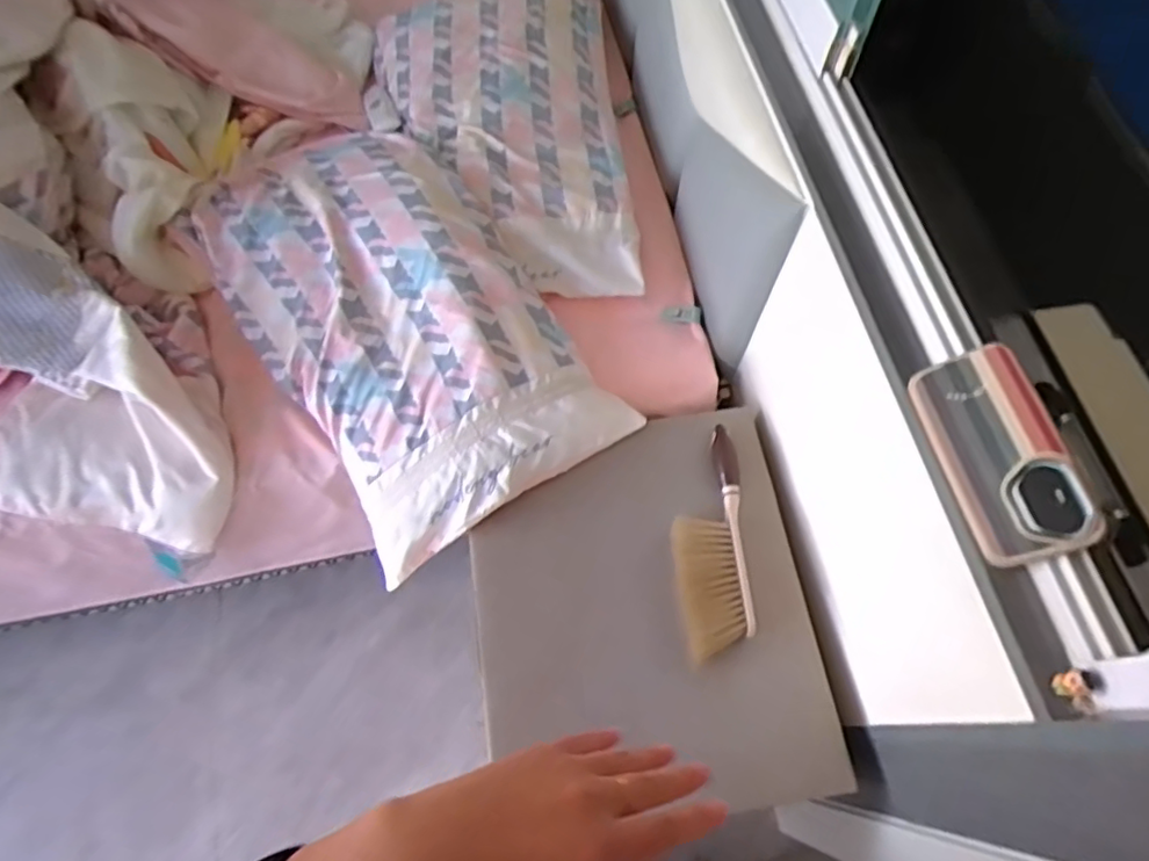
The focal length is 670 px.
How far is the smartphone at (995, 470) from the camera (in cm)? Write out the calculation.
Edge pixels: (954, 357), (1053, 555)
Physical size across the view: about 17.7 cm
Size in the image = sqrt((1053 - 954)^2 + (555 - 357)^2) = 221 px
Distance from the camera = focal length * physical size / size in the image = 670 * 17.7 / 221 = 53.7 cm
